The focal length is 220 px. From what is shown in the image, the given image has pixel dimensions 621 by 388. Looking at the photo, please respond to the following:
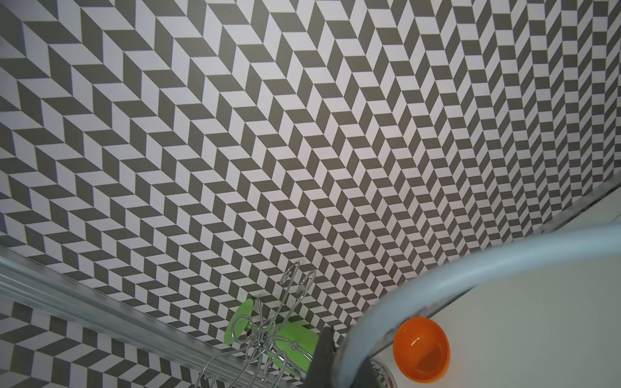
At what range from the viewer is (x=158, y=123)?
25.5cm

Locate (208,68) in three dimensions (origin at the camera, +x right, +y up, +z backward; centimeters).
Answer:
(-12.9, 14.2, -24.3)

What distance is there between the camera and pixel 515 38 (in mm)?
303

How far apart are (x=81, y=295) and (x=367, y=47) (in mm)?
503

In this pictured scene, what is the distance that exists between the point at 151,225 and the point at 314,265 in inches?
10.46

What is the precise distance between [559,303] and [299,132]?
54.1 cm

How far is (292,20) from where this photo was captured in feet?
0.794

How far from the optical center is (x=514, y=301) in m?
0.437

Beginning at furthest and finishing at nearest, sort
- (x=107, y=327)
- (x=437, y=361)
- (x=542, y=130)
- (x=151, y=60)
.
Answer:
(x=437, y=361) → (x=542, y=130) → (x=107, y=327) → (x=151, y=60)

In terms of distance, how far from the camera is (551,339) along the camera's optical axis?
14.62 inches

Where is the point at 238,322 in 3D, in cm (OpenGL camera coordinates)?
(-16.0, -20.9, -40.7)

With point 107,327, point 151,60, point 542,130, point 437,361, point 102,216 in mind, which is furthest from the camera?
point 437,361

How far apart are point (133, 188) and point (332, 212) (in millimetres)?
278

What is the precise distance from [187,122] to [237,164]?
0.072m

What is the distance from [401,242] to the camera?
0.438m

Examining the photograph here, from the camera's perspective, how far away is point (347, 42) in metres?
0.264

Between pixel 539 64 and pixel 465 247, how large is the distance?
327mm

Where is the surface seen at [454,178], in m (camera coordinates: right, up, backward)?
(0.235, 0.043, -0.393)

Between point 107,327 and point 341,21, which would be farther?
point 107,327

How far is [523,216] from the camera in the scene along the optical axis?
47.9 centimetres

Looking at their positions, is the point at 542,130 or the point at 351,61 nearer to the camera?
the point at 351,61

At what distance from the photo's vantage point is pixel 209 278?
37.2cm
